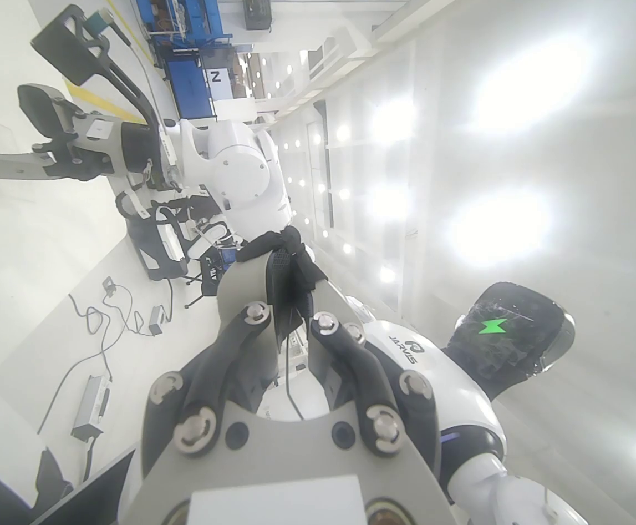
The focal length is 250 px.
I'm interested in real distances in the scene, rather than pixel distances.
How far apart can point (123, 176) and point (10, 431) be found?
722 millimetres

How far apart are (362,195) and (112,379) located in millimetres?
5589

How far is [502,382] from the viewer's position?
1.818ft

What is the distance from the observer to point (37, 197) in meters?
0.339

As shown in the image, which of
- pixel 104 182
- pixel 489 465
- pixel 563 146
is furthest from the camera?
pixel 563 146

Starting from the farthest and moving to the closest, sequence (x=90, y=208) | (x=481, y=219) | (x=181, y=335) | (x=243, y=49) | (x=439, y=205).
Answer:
(x=243, y=49), (x=439, y=205), (x=481, y=219), (x=181, y=335), (x=90, y=208)

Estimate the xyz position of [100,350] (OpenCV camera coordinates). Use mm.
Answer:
(-1318, 530, 1388)

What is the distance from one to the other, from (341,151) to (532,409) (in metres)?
6.032

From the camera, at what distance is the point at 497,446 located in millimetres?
432

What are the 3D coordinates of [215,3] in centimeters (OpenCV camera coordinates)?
(-189.1, -475.2, 431.0)

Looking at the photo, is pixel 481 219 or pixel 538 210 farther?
pixel 481 219

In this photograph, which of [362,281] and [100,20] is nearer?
[100,20]

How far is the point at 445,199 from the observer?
14.346ft

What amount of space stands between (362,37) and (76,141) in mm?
6675

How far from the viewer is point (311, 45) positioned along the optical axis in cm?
535.4

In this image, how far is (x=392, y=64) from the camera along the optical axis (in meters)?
4.714

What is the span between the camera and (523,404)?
410.4 centimetres

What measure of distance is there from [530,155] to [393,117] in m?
2.421

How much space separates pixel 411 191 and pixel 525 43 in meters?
2.244

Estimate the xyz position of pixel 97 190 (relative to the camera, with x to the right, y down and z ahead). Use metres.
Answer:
(-0.499, -0.163, 0.512)

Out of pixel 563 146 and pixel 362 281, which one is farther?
pixel 362 281

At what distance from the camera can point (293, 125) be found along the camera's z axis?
7232mm

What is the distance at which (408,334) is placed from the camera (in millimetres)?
545
